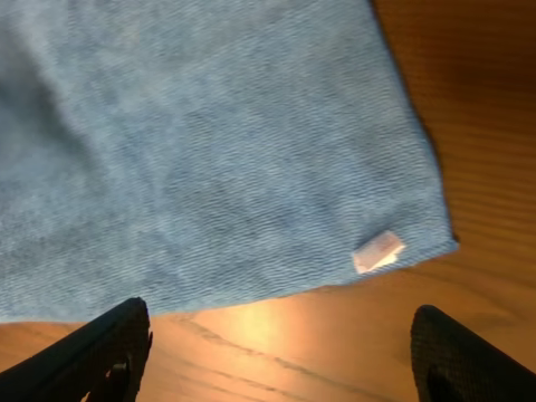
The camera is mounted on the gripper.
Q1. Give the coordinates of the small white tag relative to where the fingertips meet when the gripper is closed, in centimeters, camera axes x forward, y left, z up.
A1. (9.7, -5.4, 0.8)

